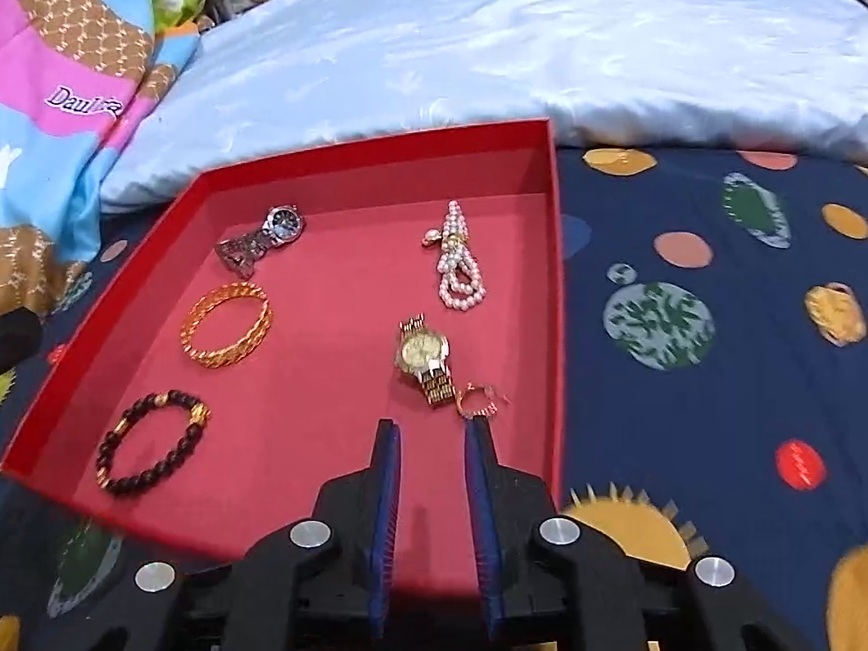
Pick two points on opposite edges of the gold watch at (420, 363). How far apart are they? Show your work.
Actual size ~ 2.2 cm
Edges: (397, 367), (449, 358)
Size in pixels = sqrt((449 - 397)**2 + (367 - 358)**2) = 53 px
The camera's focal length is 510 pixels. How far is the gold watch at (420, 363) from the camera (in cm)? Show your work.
Depth = focal length * actual size / size in pixels = 510 * 2.2 / 53 = 21.2 cm
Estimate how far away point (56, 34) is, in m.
0.465
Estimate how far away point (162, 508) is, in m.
0.196
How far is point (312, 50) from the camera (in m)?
0.505
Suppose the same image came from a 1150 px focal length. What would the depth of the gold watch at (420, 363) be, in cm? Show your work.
Depth = focal length * actual size / size in pixels = 1150 * 2.2 / 53 = 47.7 cm
